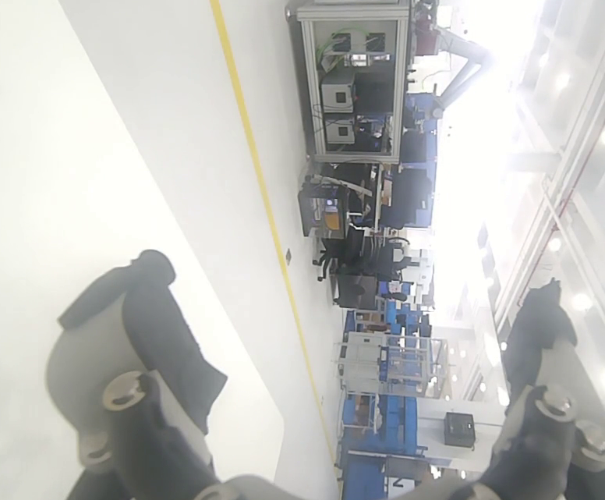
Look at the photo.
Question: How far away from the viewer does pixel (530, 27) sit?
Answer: It's about 585.9 centimetres away.

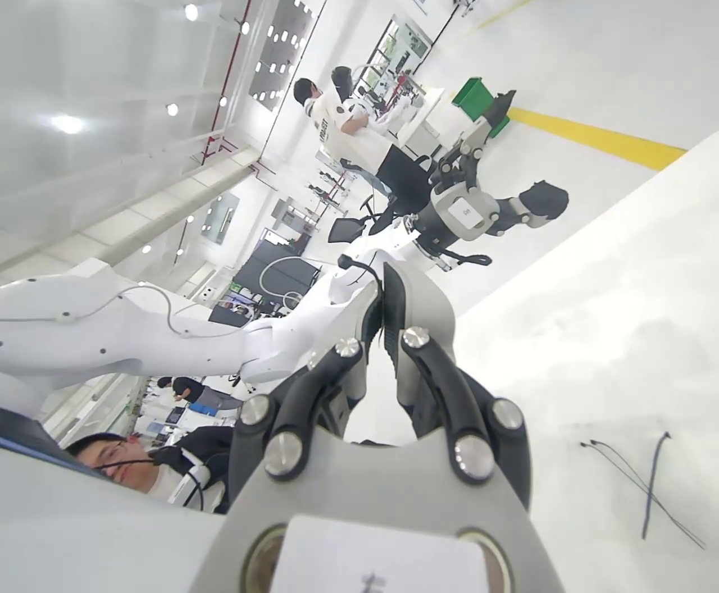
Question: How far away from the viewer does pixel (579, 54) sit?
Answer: It's about 186.3 centimetres away.

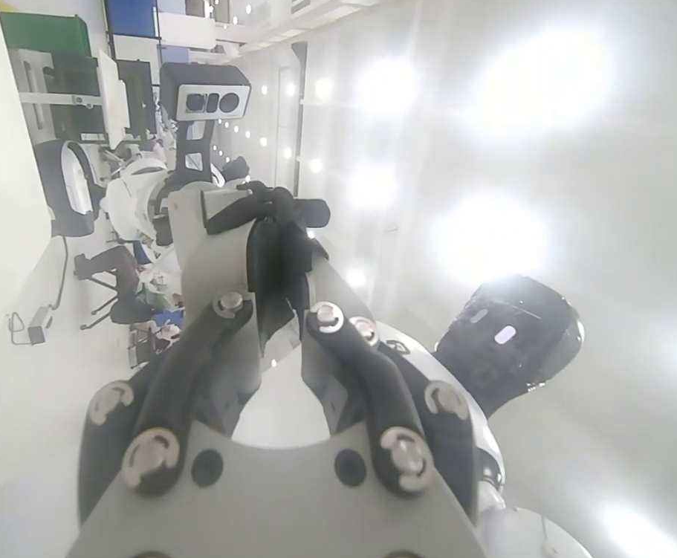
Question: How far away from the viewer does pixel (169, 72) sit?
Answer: It's about 20.3 centimetres away.

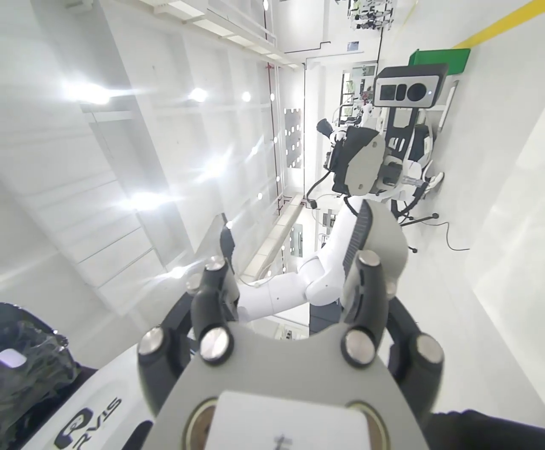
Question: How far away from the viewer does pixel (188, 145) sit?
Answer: It's about 536.2 centimetres away.

